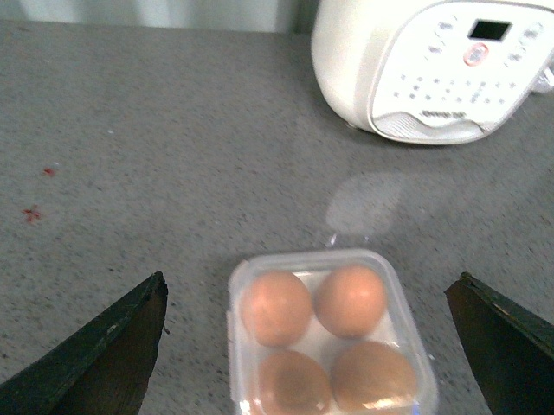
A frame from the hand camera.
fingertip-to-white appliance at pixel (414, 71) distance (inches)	10.3
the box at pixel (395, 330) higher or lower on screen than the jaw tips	lower
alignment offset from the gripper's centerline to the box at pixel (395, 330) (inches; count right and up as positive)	[2.2, -3.2]
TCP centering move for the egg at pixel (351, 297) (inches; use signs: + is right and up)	[1.3, -2.8]
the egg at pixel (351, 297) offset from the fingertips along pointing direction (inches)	2.7
